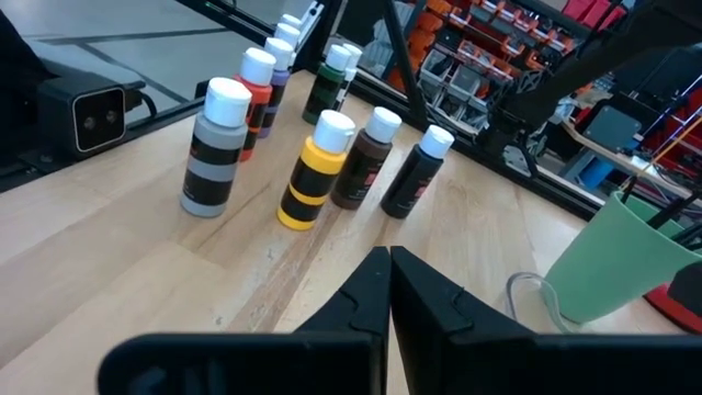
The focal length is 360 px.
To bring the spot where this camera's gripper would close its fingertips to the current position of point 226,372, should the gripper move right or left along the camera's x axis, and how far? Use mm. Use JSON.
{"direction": "left", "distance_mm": 23}

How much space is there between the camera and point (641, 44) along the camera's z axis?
1.225 ft

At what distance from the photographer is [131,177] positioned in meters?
0.267

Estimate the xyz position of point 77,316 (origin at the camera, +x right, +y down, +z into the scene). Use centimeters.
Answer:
(-14.0, 6.0, 18.0)

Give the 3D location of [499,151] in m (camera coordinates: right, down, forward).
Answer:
(0.255, -0.082, 0.615)

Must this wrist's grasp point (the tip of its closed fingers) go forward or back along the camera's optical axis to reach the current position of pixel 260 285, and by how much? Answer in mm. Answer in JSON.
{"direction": "forward", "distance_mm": 131}

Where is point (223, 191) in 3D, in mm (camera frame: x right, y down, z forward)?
(-93, -6, 257)

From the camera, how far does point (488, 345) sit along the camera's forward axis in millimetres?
44

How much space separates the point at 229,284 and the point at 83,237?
0.091 m

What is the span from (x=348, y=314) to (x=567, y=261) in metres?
0.369

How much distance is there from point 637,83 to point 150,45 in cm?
444.7

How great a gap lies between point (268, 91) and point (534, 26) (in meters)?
1.974

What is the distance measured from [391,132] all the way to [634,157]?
90.01 inches

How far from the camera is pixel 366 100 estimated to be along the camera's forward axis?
0.622 meters

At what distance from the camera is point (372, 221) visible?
0.353 m

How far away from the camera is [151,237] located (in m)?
0.234

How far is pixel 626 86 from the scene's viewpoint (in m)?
3.678

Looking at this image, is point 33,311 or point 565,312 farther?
point 565,312

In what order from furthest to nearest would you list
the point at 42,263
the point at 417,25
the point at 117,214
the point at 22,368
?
the point at 417,25 → the point at 117,214 → the point at 42,263 → the point at 22,368

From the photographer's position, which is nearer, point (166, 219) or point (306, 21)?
point (166, 219)

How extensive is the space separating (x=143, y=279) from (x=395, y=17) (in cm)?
51.4

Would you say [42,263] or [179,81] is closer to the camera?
[42,263]

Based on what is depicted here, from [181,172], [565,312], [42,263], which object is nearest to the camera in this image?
[42,263]

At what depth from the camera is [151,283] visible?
21.0 centimetres

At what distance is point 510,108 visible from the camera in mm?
570

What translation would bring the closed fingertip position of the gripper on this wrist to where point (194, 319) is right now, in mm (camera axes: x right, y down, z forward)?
(-101, 51, 95)

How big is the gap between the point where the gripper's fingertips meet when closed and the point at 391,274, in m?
0.024
